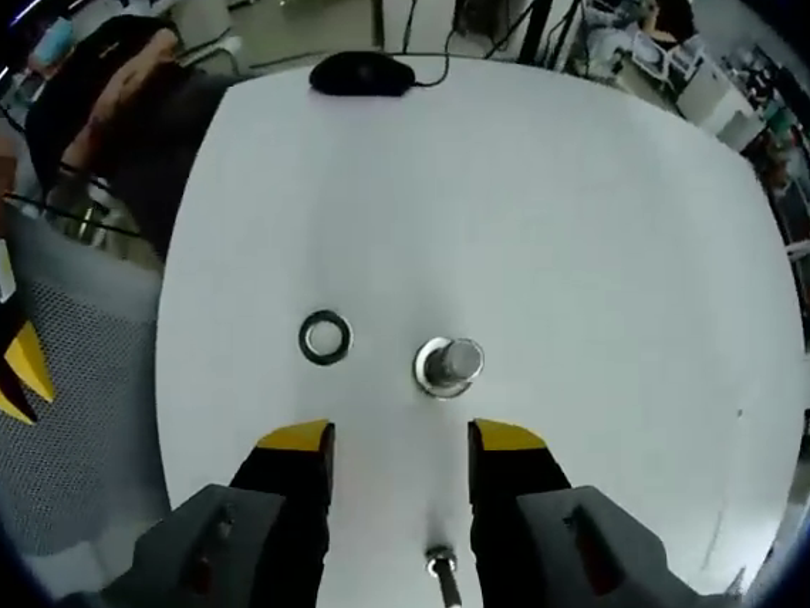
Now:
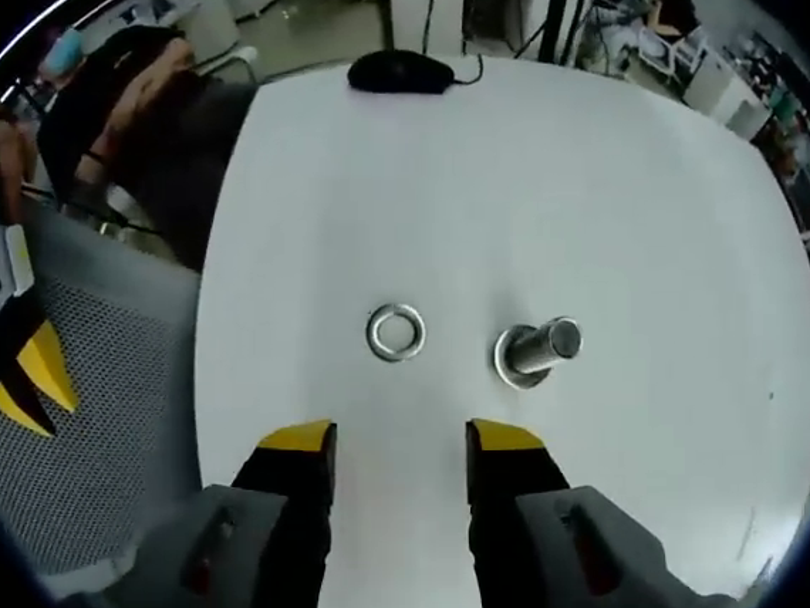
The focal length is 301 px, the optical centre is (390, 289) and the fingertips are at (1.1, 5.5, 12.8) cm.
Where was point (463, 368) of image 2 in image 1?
[389, 374]
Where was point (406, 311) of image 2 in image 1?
[336, 318]
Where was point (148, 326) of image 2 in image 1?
[115, 324]
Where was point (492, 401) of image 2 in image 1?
[416, 407]
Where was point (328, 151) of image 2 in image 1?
[283, 156]
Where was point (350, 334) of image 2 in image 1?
[286, 338]
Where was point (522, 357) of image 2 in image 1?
[437, 369]
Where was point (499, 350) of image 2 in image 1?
[420, 359]
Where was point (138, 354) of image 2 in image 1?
[107, 350]
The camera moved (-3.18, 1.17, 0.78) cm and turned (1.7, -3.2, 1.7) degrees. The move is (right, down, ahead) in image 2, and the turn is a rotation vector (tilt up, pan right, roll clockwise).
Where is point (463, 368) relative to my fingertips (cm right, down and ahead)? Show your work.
In image 1: (389, 374)
Lens distortion: too large to triangulate
Depth by eye ≈ 17.0 cm
Right of the camera ≈ 4.3 cm
Down from the camera ≈ 4.7 cm
From the fingertips = (right, down, depth) - fingertips = (4.3, 4.7, 17.0) - (1.1, 5.5, 12.8) = (3.2, -0.8, 4.2) cm
Would the fingertips close on that exact spot? no
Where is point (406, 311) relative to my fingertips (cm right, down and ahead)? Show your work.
In image 1: (336, 318)
Lens distortion: small
Without the rotation = (336, 318) rotated by (-1.7, 3.2, -1.7) degrees = (354, 328)
Shift in x = 354 - 406 = -52 px
Pixels from centre = 354 - 390 = -36 px
Depth = (focal length * move right - pixels from centre * move ahead) / shift = (301 * (-3.18) - (-36) * 0.78) / (-52) = (-957.18 - (-28.08)) / (-52) = -929.1 / (-52) = 17.9 cm
Right of the camera = (x - centre x) * depth / focal length = (406 - 390) * 17.9 / 301 = 1.0 cm
Down from the camera = (y - centre y) * depth / focal length = (311 - 289) * 17.9 / 301 = 1.3 cm
From the fingertips = (right, down, depth) - fingertips = (1.0, 1.3, 17.9) - (1.1, 5.5, 12.8) = (-0.1, -4.2, 5.1) cm
Would the fingertips close on that exact spot? no
